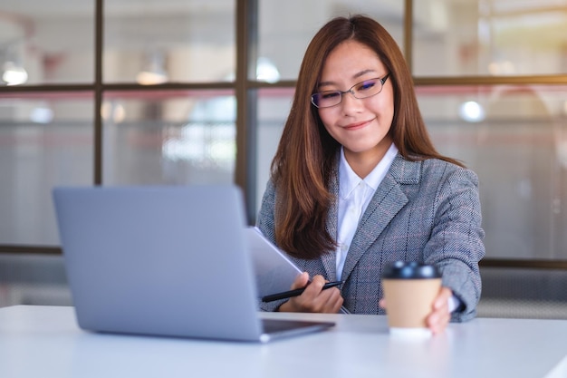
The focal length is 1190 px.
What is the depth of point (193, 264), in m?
1.542
